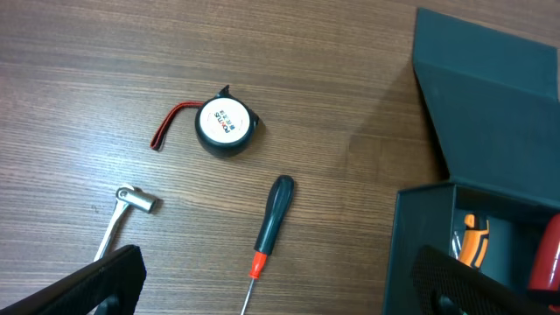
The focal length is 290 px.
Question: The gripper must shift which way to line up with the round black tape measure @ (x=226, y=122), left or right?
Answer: left

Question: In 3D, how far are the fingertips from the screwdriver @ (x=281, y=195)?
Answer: 17.3 centimeters

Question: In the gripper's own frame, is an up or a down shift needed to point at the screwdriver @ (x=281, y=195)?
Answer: down

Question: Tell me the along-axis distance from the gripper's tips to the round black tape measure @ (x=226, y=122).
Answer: 17.4 centimeters

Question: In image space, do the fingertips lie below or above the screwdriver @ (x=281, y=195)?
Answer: below

